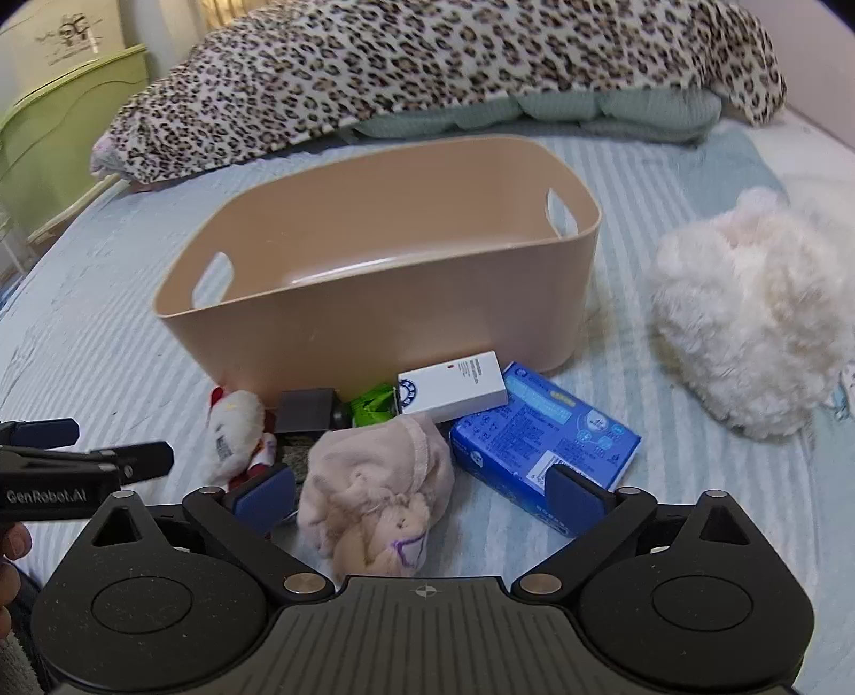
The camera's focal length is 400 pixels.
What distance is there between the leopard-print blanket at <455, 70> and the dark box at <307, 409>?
56.8 cm.

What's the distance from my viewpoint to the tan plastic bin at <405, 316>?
21.4 cm.

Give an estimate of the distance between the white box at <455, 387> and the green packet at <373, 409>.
5.7 cm.

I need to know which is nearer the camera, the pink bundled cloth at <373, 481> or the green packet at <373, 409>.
The pink bundled cloth.

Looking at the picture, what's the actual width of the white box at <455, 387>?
3.4 cm.

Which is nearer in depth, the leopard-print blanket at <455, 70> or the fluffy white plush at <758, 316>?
The fluffy white plush.

